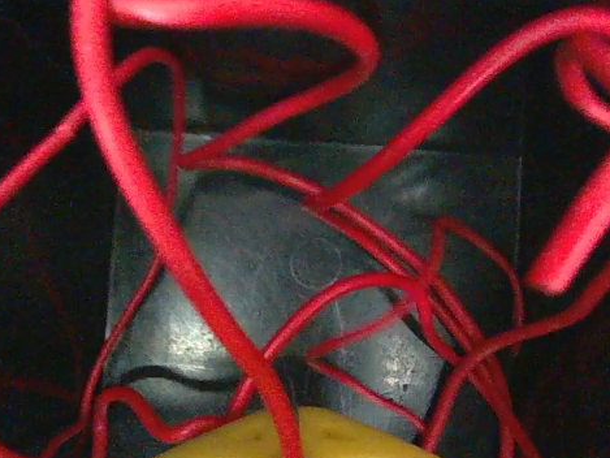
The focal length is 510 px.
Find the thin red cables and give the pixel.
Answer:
(163, 224)

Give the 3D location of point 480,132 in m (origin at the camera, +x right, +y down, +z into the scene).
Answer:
(0.038, -0.021, 0.112)

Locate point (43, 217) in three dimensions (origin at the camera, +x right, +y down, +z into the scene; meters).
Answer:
(-0.050, -0.002, 0.095)

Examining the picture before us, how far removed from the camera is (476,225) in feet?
0.403

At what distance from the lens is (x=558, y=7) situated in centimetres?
6.3

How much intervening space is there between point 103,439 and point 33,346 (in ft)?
0.102

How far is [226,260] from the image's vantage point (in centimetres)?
12.0

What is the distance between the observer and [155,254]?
12.0 cm

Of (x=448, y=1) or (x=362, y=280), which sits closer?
(x=448, y=1)

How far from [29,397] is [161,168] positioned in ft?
0.187

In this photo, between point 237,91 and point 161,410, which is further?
point 161,410

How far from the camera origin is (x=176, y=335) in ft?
0.390

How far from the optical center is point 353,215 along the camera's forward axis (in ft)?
0.388

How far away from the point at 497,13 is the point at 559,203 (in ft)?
0.188

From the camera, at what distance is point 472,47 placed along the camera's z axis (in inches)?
2.92

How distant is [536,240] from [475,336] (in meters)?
0.026

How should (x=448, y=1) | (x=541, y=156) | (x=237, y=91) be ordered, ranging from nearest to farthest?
(x=448, y=1) → (x=237, y=91) → (x=541, y=156)

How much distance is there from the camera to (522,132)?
0.361ft
